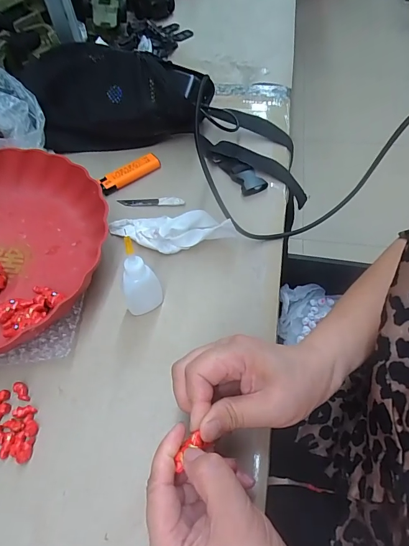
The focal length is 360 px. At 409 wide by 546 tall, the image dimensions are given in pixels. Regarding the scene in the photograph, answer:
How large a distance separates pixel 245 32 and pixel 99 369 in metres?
0.884

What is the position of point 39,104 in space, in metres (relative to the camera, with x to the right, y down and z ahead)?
(-0.203, -0.207, 0.445)

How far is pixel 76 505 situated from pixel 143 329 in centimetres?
14.0

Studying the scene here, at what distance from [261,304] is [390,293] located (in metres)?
0.124

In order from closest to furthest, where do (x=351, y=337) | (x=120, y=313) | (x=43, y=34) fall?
(x=351, y=337) → (x=120, y=313) → (x=43, y=34)

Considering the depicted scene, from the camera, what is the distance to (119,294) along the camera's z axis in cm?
35.3

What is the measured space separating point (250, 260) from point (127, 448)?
209 millimetres

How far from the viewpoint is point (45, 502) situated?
26.0cm

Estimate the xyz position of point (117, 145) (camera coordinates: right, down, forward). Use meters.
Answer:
(-0.118, -0.173, 0.492)

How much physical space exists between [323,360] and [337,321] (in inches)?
2.04

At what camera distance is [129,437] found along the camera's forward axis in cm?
28.1

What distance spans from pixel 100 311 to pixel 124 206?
0.146 meters

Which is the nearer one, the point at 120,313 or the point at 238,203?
the point at 120,313

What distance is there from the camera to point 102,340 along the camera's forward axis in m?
0.325

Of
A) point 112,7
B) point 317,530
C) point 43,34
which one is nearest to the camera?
point 317,530

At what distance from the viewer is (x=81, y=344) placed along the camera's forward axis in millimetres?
324

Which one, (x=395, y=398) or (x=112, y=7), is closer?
(x=395, y=398)

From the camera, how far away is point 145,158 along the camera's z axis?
0.456 metres

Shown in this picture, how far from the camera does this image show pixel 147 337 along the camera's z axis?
32.6 cm

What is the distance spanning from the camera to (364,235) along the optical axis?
1.615 metres

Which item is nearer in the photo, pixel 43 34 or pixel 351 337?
pixel 351 337

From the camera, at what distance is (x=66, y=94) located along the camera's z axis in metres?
0.448

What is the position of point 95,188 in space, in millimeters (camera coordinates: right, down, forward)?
(-114, -88, 378)
